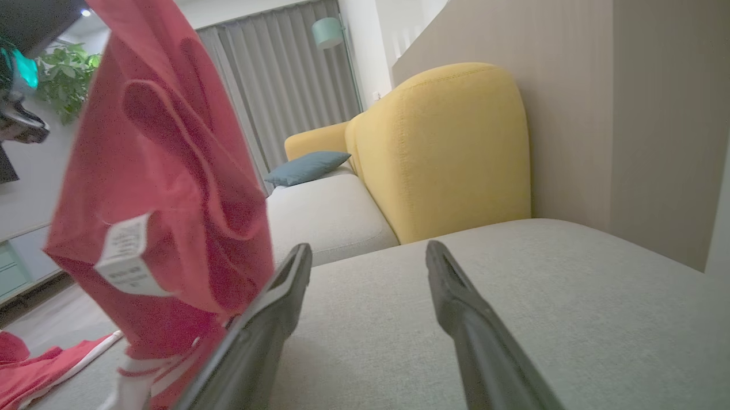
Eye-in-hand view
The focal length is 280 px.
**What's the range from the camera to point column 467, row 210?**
Close to 63.0 cm.

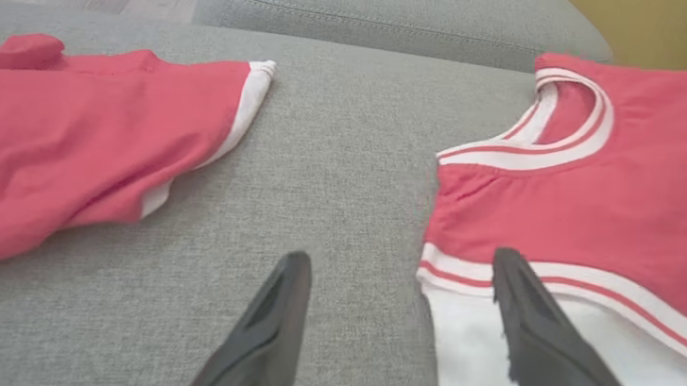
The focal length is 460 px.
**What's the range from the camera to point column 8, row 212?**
Close to 16.5 cm.

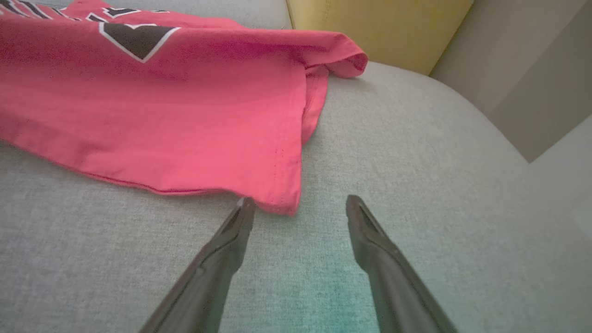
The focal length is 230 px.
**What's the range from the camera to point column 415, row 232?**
Close to 16.0 cm.

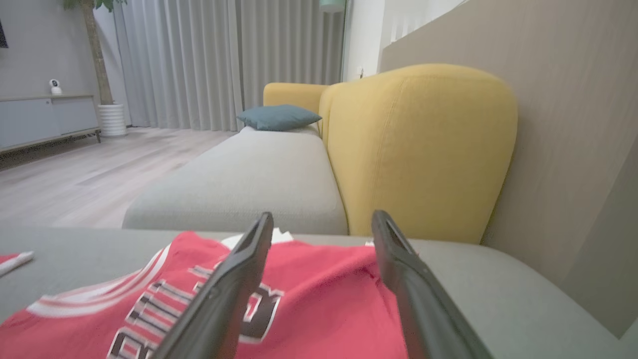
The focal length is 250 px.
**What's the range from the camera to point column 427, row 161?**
Close to 48.2 cm.

